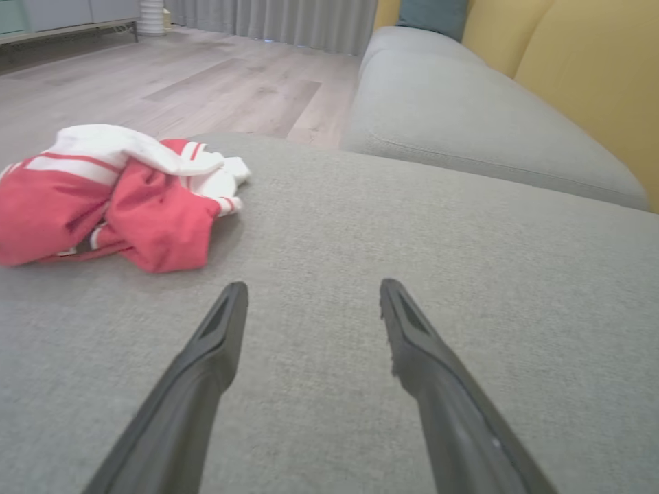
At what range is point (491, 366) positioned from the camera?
0.636 feet

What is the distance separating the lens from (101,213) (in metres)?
0.215

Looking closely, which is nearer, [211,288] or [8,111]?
[211,288]

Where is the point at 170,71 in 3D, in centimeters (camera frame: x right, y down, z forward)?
(-94.3, -104.7, 196.6)

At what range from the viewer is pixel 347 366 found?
0.182 meters

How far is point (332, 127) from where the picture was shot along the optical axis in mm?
1591

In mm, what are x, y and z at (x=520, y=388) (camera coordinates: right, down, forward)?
(106, 78, 185)

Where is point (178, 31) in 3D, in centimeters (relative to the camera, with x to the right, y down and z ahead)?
(-142.4, -203.9, 312.0)

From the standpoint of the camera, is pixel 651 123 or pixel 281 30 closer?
pixel 651 123

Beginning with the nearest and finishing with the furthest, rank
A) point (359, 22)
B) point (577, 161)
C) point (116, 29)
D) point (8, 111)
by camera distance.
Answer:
point (577, 161) → point (8, 111) → point (116, 29) → point (359, 22)

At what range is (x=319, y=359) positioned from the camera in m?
0.183

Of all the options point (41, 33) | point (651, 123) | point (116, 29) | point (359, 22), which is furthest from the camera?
point (359, 22)

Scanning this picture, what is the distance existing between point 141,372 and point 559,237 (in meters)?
0.347

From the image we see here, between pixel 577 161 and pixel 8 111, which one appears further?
pixel 8 111

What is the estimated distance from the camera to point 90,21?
2.002 metres

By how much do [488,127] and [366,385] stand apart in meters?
0.618

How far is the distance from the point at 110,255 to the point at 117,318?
0.059 metres

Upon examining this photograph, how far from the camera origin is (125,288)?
20.3 cm

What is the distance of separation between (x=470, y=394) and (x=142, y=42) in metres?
3.255

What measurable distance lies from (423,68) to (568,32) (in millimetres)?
515

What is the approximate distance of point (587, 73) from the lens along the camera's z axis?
3.114 feet

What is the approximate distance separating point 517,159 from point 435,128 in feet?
0.487

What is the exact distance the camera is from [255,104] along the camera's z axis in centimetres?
169.7
